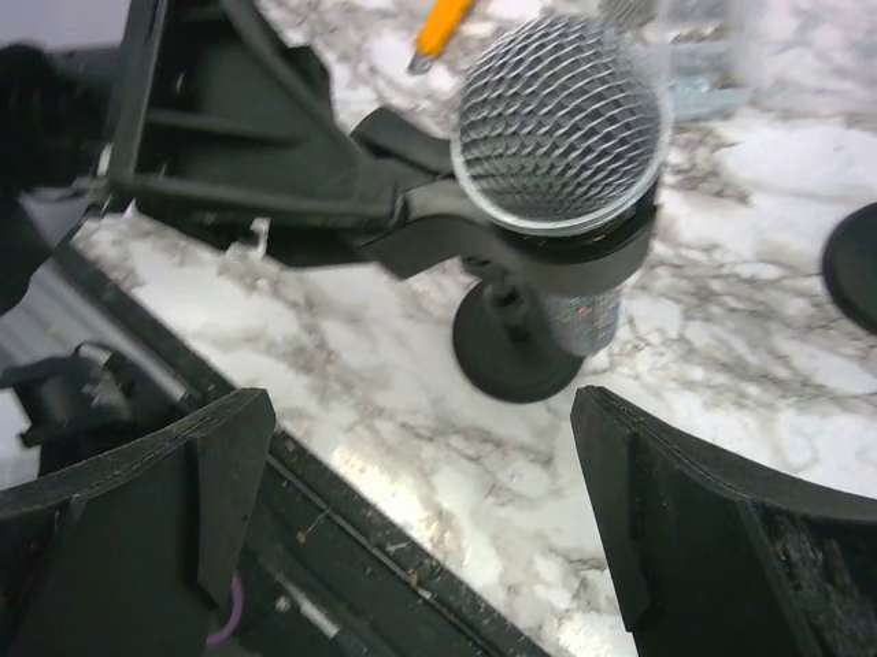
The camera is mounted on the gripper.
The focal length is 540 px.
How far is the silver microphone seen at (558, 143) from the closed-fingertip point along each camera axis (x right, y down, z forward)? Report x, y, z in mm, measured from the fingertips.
39, -74, 5
